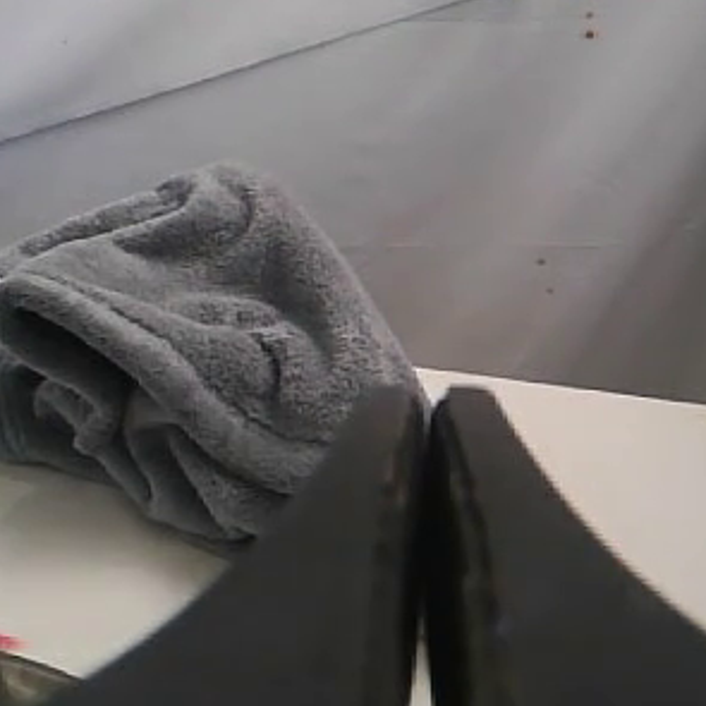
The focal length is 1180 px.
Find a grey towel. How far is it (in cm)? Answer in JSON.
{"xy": [185, 341], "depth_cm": 50.8}
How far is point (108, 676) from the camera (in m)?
0.07
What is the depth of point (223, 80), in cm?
122.6
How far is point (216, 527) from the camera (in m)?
0.52
